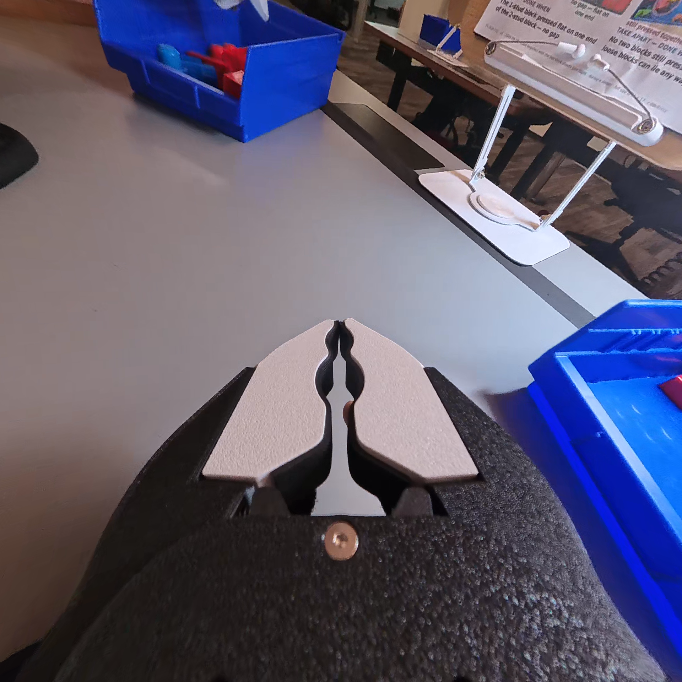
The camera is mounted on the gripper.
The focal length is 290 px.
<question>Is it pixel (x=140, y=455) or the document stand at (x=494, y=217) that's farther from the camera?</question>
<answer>The more distant is the document stand at (x=494, y=217).</answer>
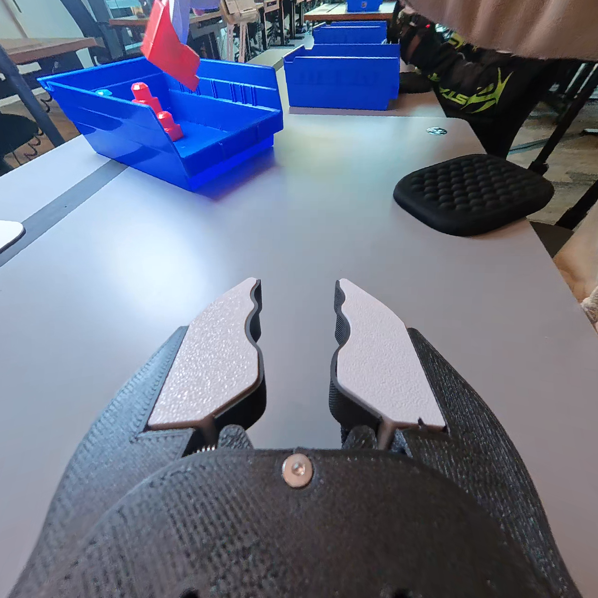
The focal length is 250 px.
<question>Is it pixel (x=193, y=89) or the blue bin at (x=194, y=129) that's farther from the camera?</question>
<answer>The more distant is the blue bin at (x=194, y=129).</answer>
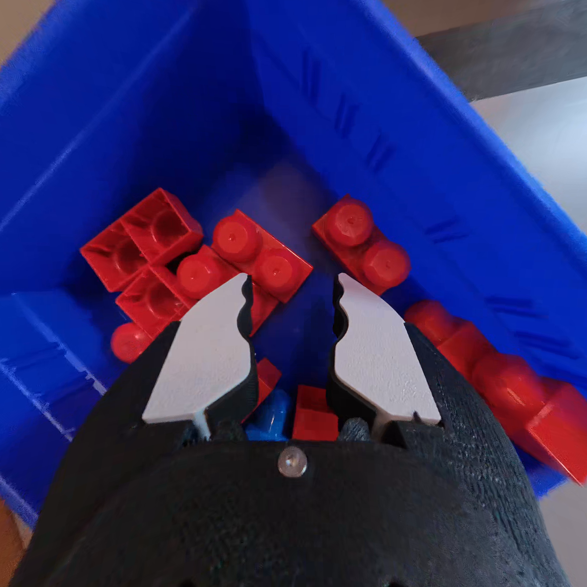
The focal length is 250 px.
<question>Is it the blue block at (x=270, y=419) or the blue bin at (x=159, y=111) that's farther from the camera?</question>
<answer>The more distant is the blue block.</answer>
